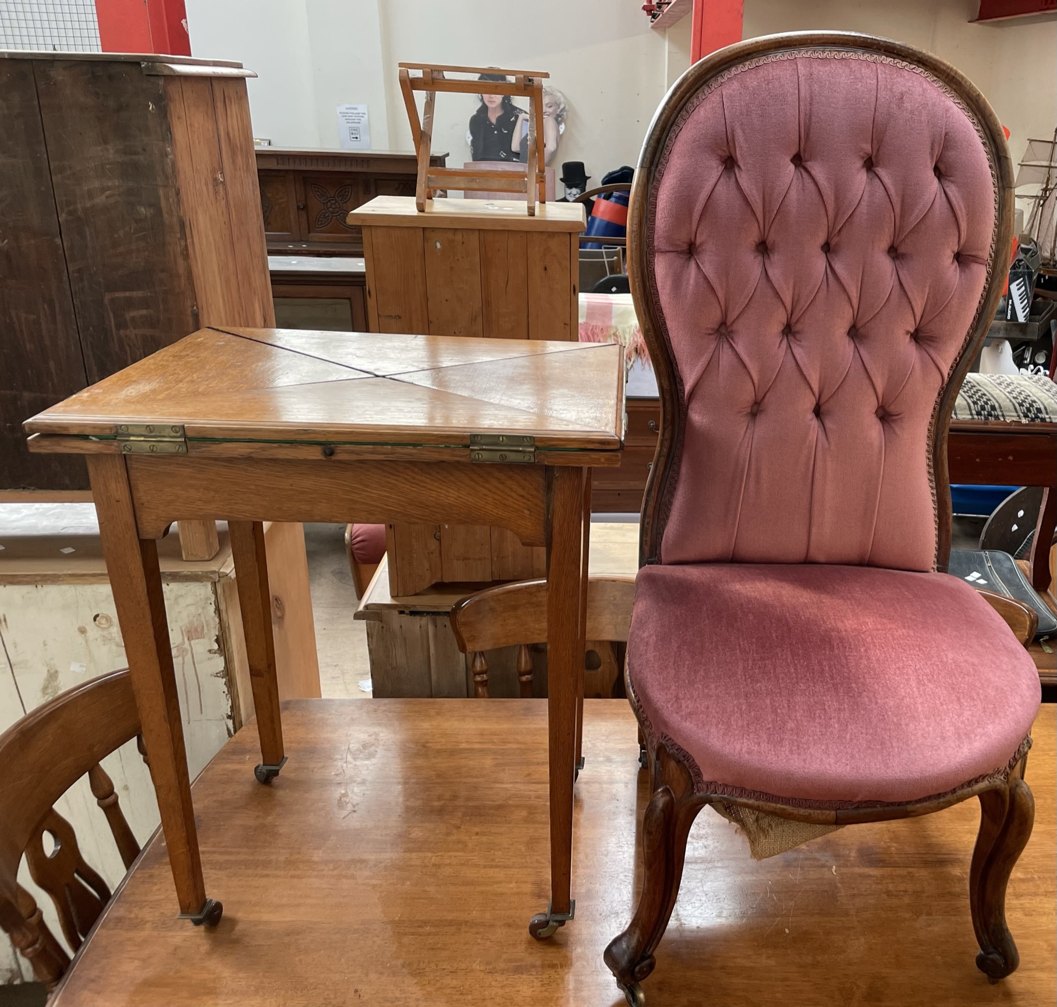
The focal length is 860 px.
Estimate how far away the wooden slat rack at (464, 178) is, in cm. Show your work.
Edge pixels: (420, 63), (420, 212)
Physical size ≈ 27.8 cm
Apparent size = 212 − 63 = 149 px
Distance from the camera = focal length × physical size / apparent size = 860 × 27.8 / 149 = 160.5 cm
